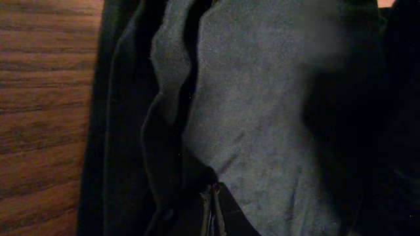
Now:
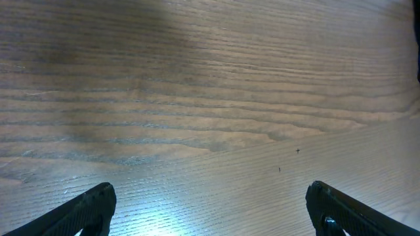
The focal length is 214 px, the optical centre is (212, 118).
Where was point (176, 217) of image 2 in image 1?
out of view
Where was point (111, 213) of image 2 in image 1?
on the gripper
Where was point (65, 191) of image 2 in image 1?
out of view
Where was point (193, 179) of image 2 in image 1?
out of view
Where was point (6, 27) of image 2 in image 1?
out of view
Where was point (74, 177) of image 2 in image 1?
out of view
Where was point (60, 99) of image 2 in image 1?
out of view
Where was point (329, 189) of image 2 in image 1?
on the gripper
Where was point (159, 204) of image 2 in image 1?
out of view
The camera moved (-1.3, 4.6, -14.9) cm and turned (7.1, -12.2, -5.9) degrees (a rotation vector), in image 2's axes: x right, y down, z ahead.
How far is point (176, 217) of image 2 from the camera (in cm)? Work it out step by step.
Same point in image 1: out of view, so can't triangulate
Estimated depth ~ 21.5 cm
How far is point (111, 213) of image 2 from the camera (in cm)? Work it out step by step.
Same point in image 1: it moves with the camera, so can't triangulate
Estimated depth ~ 9.1 cm
